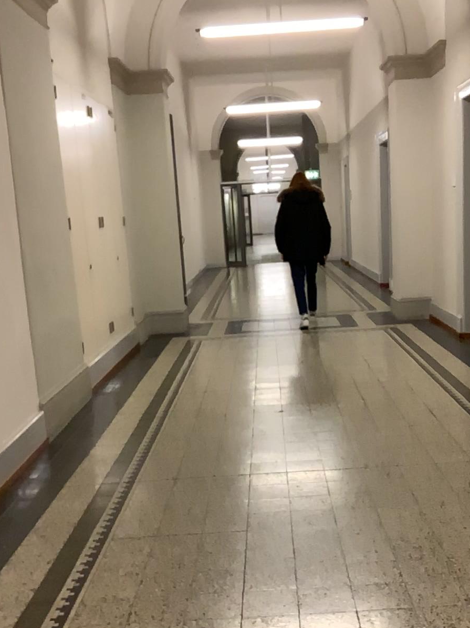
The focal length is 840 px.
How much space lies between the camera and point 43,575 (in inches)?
130

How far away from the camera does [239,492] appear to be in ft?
13.5

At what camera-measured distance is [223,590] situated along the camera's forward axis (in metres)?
3.07

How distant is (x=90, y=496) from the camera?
4.14 m

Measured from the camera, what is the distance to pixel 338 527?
11.7 feet

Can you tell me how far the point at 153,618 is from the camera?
2900mm
